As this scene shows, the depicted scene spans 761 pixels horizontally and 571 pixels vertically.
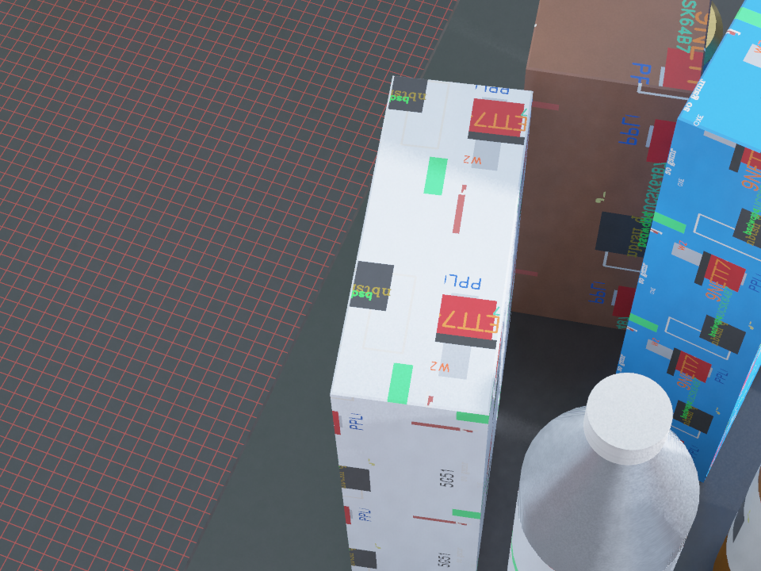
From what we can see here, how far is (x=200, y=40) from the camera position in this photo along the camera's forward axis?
193.1 cm

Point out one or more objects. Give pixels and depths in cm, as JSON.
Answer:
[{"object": "box", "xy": [600, 148], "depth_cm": 65.5}]

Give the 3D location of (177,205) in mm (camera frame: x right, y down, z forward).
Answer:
(-244, -97, 1803)

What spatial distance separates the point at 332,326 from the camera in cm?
79.2

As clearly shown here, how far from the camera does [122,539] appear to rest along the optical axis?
5.211ft

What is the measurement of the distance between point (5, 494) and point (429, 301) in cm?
115.2

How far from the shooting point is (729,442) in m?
0.752

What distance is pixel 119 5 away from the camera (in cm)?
196.5

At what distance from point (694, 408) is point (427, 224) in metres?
0.179

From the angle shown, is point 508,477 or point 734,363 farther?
point 508,477

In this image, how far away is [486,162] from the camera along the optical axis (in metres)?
0.602

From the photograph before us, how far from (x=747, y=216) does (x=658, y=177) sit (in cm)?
11.6

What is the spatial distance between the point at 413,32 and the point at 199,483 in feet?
2.188

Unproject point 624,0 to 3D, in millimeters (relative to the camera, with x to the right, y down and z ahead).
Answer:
(104, -121, 635)

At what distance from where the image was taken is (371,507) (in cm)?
64.2

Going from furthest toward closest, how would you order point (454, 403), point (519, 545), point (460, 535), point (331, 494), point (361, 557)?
point (331, 494)
point (361, 557)
point (460, 535)
point (519, 545)
point (454, 403)

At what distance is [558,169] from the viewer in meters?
0.675

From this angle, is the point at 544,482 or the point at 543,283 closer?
the point at 544,482
